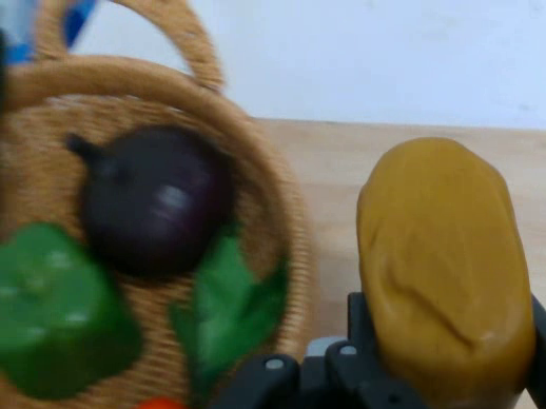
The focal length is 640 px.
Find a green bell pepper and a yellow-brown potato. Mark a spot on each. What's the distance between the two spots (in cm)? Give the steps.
Green bell pepper: pixel (69, 327), depth ≈ 27.5 cm
Yellow-brown potato: pixel (446, 278), depth ≈ 16.1 cm
Offset in the image plane ≈ 14.5 cm
Depth offset = 27.5 - 16.1 = 11.4 cm
Total distance = √(offset in the image plane² + depth offset²) = √(14.5² + 11.4²) = 18.4 cm
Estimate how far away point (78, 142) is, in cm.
29.6
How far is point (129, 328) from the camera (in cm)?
30.7
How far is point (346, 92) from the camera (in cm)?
42.5
